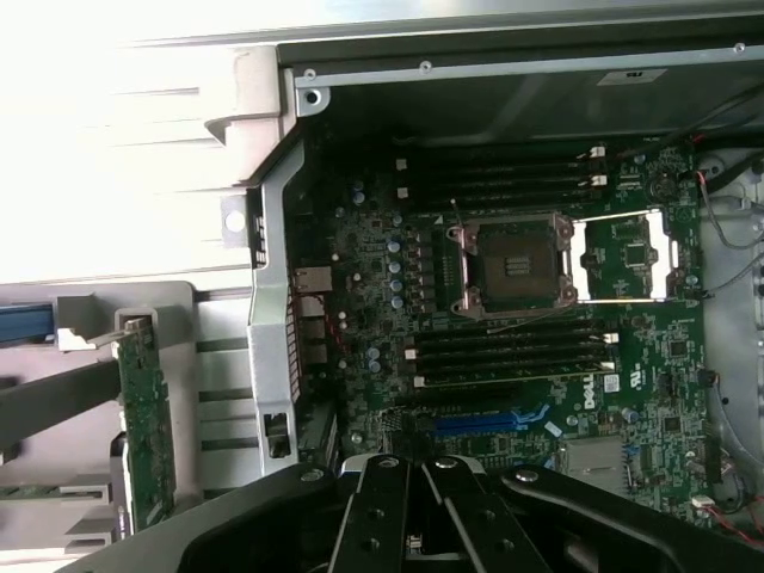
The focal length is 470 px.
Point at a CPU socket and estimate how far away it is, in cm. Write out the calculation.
Position in the image: (513, 257)
Edge pixels: (459, 270), (570, 262)
Size in pixels = √((570 - 459)² + (270 - 262)²) = 111 px
True size ≈ 8.3 cm
Depth = focal length · true size / size in pixels = 470 · 8.3 / 111 = 35.1 cm
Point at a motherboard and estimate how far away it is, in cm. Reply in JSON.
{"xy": [497, 299], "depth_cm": 35.0}
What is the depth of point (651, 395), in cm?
35.8
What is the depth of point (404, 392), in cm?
35.3
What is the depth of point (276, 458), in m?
0.203
